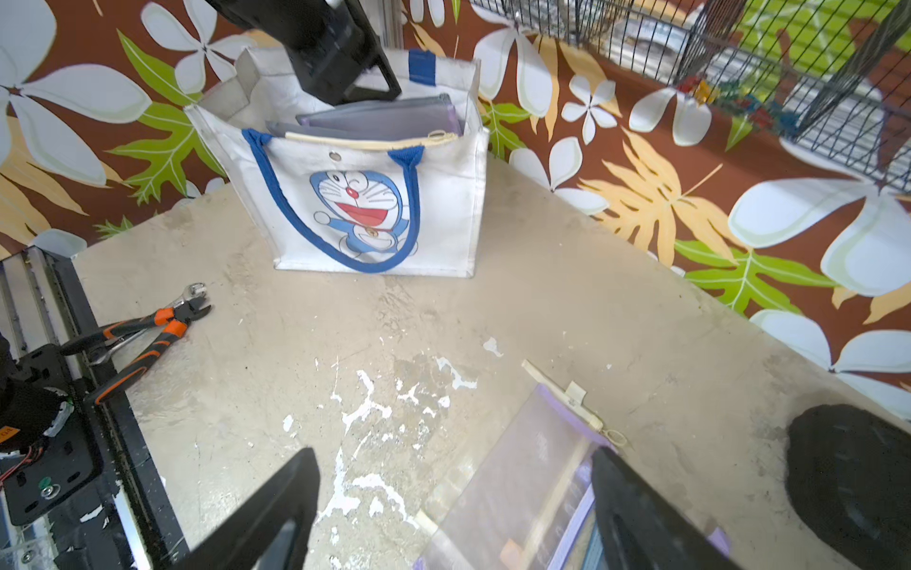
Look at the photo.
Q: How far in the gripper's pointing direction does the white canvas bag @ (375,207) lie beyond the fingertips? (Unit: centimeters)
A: 34 cm along the approach axis.
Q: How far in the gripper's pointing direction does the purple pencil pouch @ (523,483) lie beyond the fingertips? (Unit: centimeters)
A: 17 cm along the approach axis.
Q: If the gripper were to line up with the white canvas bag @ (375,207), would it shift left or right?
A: It's left for the white canvas bag @ (375,207).
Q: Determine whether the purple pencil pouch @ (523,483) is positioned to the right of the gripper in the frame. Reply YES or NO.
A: YES
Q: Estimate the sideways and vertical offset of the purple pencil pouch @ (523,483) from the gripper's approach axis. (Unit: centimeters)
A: It's 8 cm to the right and 27 cm down in the gripper's frame.
